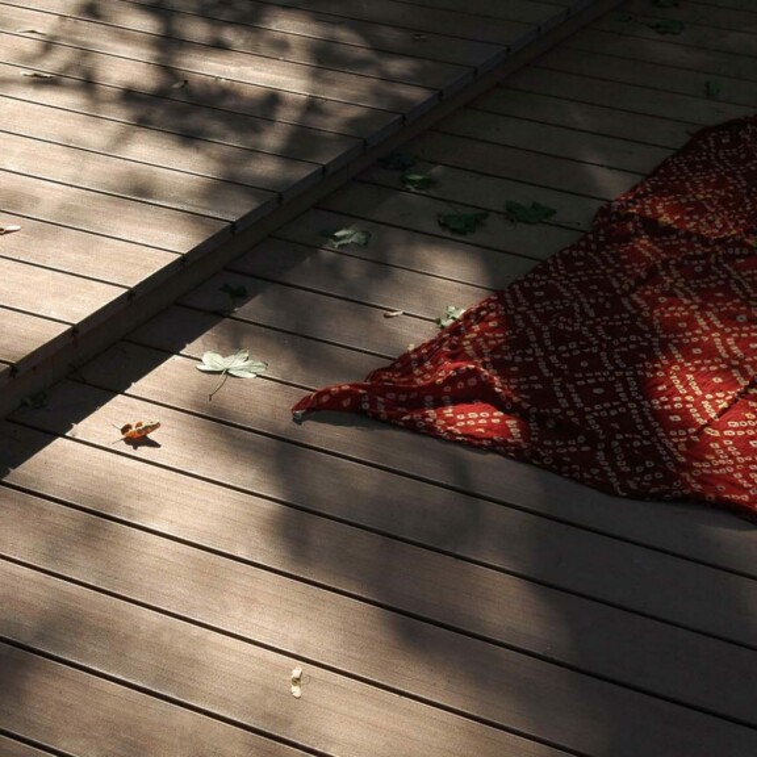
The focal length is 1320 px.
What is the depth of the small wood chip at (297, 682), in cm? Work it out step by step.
Opposite edges: (297, 666), (295, 698)
Actual size ≈ 4.8 cm
Apparent size = √((297 - 295)² + (698 - 666)²) = 32 px
Distance = focal length × actual size / apparent size = 1320 × 4.8 / 32 = 198.0 cm
